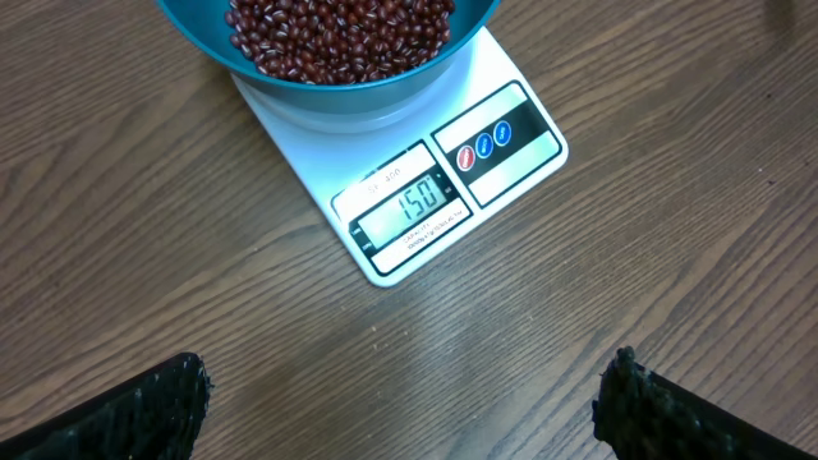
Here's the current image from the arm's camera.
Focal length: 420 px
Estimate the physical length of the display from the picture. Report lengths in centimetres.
~5 cm.
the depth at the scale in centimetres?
~25 cm.
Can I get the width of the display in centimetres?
~2 cm.
